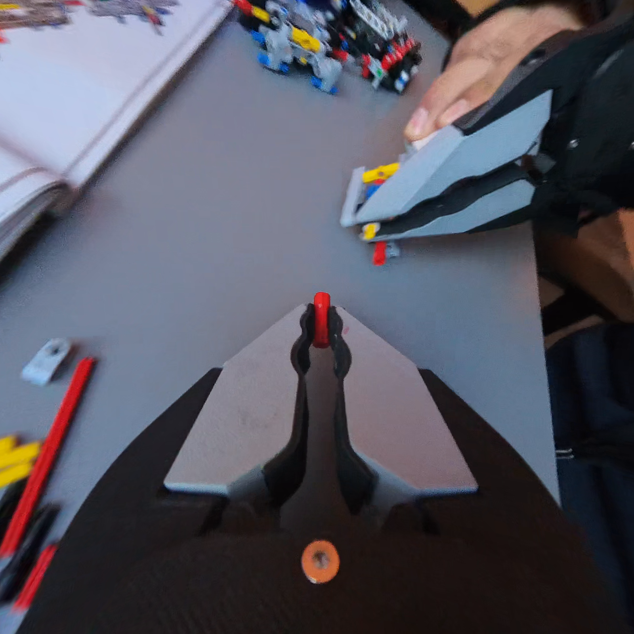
Between the grey table seen at (197, 222) and the point at (129, 305), the one lying at greater depth is the grey table seen at (197, 222).
The larger brick model seen at (325, 54) lies at roughly 0.28 m from the camera.
The distance from the larger brick model seen at (325, 54) to the point at (546, 325) is 0.50 m.
By my estimate, the open instruction booklet seen at (46, 95) is 0.17 m from the camera.
Between the point at (82, 478) and the point at (437, 508), the object deeper in the scene is the point at (82, 478).
